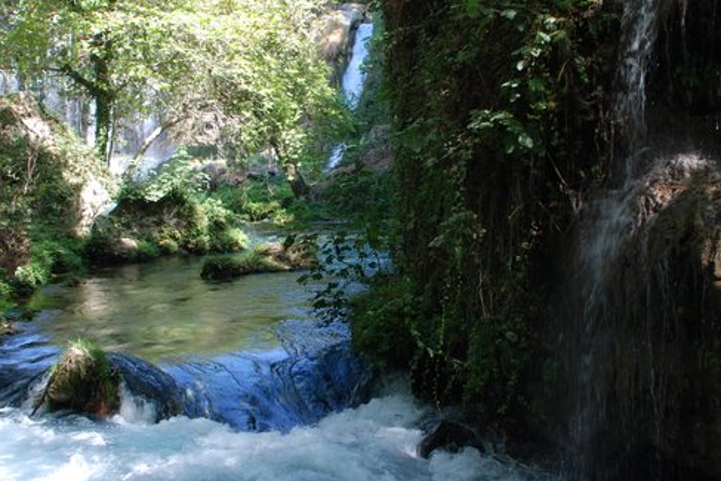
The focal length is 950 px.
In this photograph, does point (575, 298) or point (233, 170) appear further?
point (233, 170)

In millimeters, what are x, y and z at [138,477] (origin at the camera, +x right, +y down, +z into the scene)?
(-1922, 2053, 8267)

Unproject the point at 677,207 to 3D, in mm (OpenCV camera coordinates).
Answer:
(2390, -245, 7126)

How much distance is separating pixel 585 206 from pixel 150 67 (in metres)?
12.5

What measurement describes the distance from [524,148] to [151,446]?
4520mm

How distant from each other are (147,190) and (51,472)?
13.6 metres

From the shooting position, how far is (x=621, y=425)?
24.6 ft

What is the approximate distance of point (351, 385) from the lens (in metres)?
10.8

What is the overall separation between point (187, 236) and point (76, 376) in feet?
38.6

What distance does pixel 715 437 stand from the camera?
22.7 ft

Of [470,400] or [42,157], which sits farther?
[42,157]

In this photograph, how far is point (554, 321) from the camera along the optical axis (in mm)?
8165

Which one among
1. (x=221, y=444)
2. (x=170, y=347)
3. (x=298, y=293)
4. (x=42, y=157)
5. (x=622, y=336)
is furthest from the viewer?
(x=42, y=157)

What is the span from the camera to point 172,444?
9.23 metres

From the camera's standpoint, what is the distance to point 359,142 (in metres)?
13.4

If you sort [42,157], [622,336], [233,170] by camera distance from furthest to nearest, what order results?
1. [233,170]
2. [42,157]
3. [622,336]

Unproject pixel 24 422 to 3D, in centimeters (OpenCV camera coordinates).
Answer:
(-349, 189, 994)

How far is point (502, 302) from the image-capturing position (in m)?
8.35

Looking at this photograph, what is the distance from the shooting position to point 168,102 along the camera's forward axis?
73.2 feet

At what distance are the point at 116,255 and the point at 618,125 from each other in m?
14.0

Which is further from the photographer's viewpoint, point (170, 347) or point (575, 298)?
point (170, 347)

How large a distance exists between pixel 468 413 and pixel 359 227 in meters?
2.43

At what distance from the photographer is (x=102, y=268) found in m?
19.6
